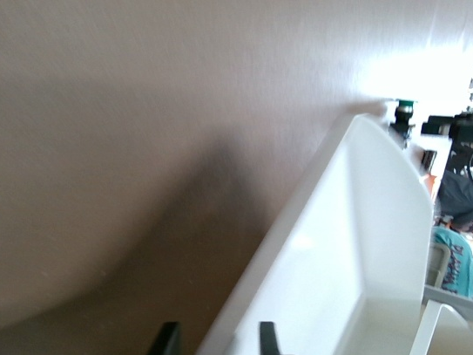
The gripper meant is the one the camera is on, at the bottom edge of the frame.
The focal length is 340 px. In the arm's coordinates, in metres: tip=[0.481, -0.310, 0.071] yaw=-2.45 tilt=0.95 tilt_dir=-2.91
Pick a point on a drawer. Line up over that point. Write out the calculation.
Drawer: pixel (352, 245)
Where the gripper would land: (124, 279)
Offset right in the image ≈ 0.196 m
Offset up in the image ≈ -0.045 m (as if seen from straight overhead; perspective puts the point's pixel above the landing spot)
Image right, in the arm's axes = (cos(yaw), sin(yaw)) = (cos(-2.45), sin(-2.45)) = (-0.770, -0.638)
Image up, in the arm's axes = (-sin(yaw), cos(yaw)) = (0.638, -0.770)
Move = offset right × image right + offset up × image up = 0.196 × (-0.770, -0.638) + (-0.045) × (0.638, -0.770) = (-0.180, -0.090) m
Target = tip + move = (0.481, -0.310) + (-0.180, -0.090) = (0.301, -0.400) m
Distance to move = √((-0.180)² + (-0.090)²) = 0.201 m
Lined up to begin with (within 0.02 m)? 0.201 ≥ 0.02, so no
